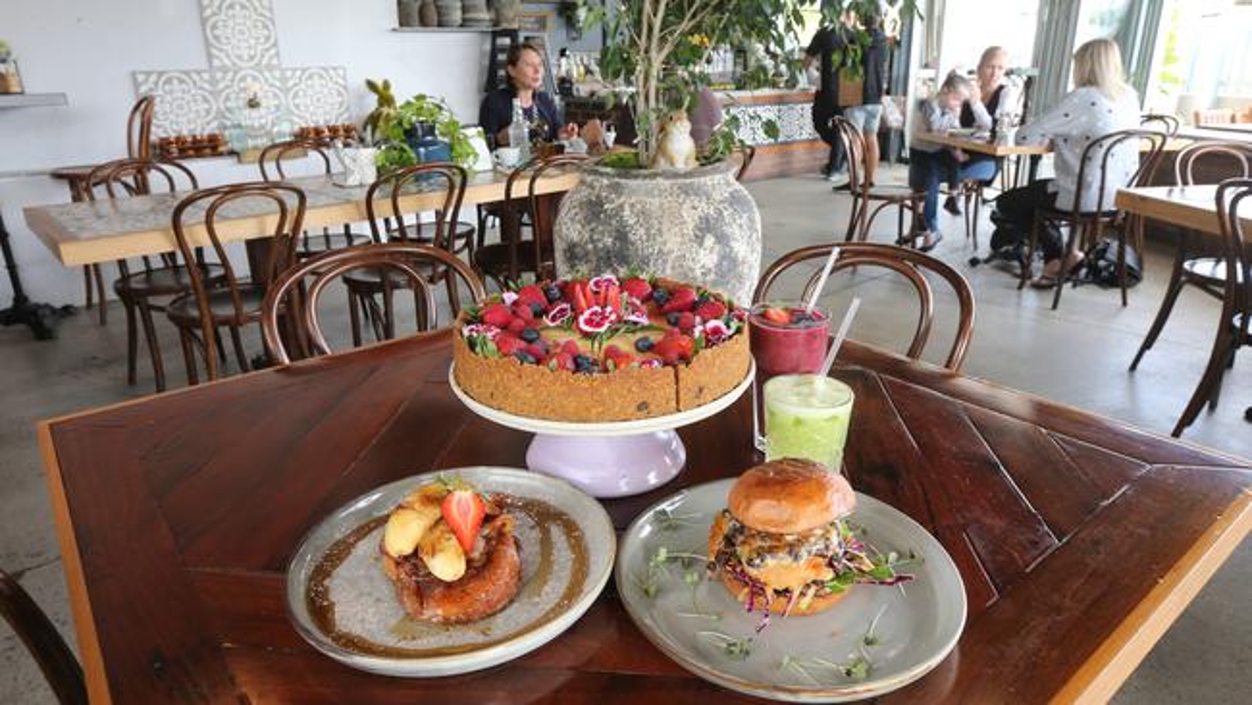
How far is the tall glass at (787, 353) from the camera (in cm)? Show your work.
Opposite edges: (765, 303), (765, 452)
Physical size ≈ 23.6 cm
Apparent size = 452 - 303 = 149 px
Focal length ≈ 810 px
Depth = focal length * physical size / apparent size = 810 * 23.6 / 149 = 128.3 cm
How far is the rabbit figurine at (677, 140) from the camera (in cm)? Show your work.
Opposite edges: (676, 110), (676, 171)
Physical size ≈ 13.0 cm
Apparent size = 171 - 110 = 61 px
Depth = focal length * physical size / apparent size = 810 * 13.0 / 61 = 172.6 cm
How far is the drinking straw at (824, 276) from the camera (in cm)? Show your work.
Opposite edges: (837, 246), (806, 313)
Physical size ≈ 11.9 cm
Apparent size = sqrt((837 - 806)^2 + (313 - 246)^2) = 74 px
Depth = focal length * physical size / apparent size = 810 * 11.9 / 74 = 130.3 cm
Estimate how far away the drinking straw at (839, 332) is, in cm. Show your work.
Opposite edges: (858, 296), (821, 377)
Physical size ≈ 11.9 cm
Apparent size = sqrt((858 - 821)^2 + (377 - 296)^2) = 89 px
Depth = focal length * physical size / apparent size = 810 * 11.9 / 89 = 108.3 cm
